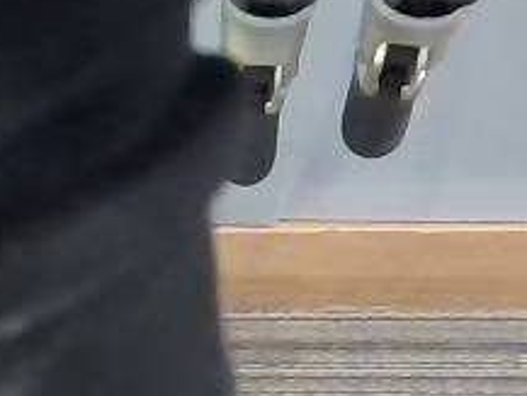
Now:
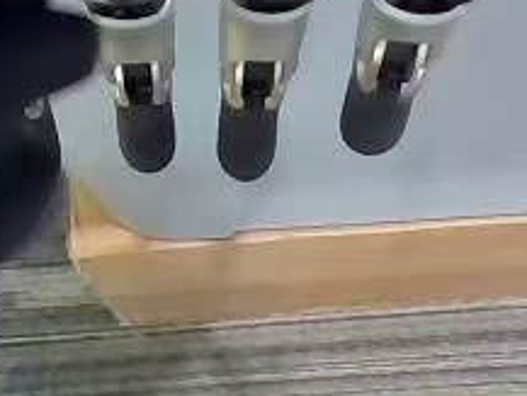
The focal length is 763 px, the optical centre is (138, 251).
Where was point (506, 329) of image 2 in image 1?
out of view
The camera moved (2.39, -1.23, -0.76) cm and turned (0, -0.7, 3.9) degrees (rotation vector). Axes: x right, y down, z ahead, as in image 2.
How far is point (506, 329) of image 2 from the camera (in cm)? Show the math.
In image 1: out of view, so can't triangulate
Depth ≈ 55.7 cm
